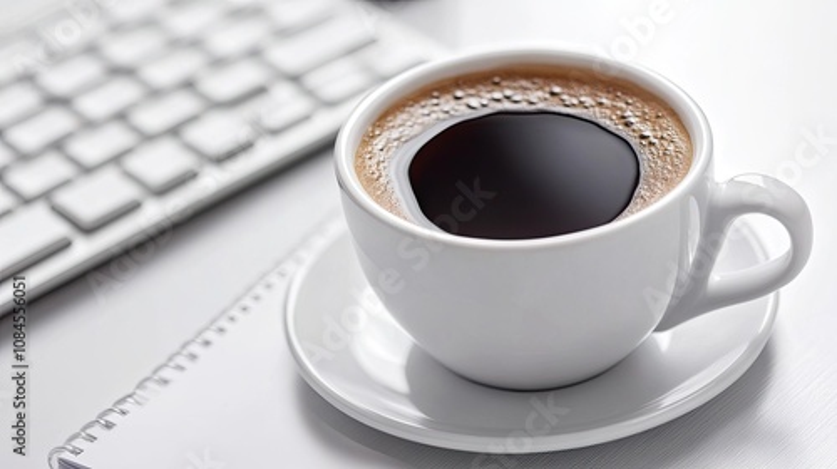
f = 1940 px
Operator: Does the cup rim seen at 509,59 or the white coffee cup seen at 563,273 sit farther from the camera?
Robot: the cup rim
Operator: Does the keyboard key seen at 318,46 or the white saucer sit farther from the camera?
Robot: the keyboard key
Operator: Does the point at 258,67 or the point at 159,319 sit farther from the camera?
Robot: the point at 258,67
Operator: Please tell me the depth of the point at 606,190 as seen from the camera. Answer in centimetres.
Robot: about 50.1 cm
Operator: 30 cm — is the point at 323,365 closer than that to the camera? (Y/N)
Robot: N
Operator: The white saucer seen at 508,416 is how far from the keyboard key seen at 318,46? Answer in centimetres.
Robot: about 21.4 cm
